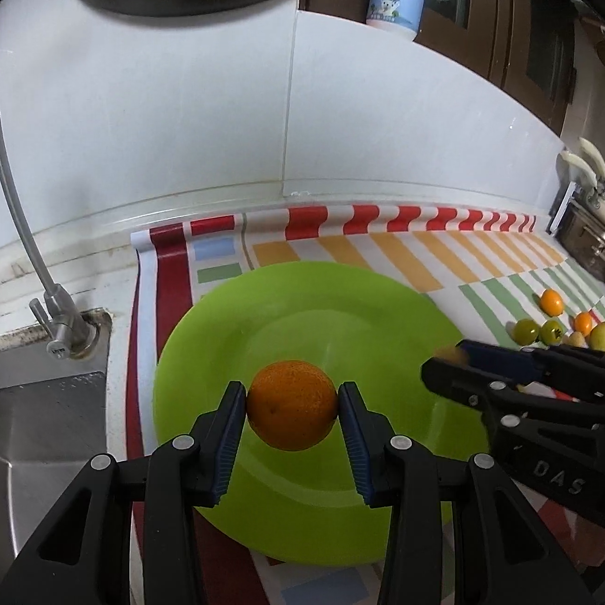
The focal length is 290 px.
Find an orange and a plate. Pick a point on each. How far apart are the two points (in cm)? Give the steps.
Orange: pixel (292, 404), depth ≈ 10.9 cm
Plate: pixel (249, 317), depth ≈ 20.5 cm
Offset in the image plane ≈ 4.6 cm
Depth offset = 20.5 − 10.9 = 9.6 cm
Distance = √(offset in the image plane² + depth offset²) = √(4.6² + 9.6²) = 10.6 cm
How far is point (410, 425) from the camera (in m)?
0.16
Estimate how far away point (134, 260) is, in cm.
25.5
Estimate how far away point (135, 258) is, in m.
0.25
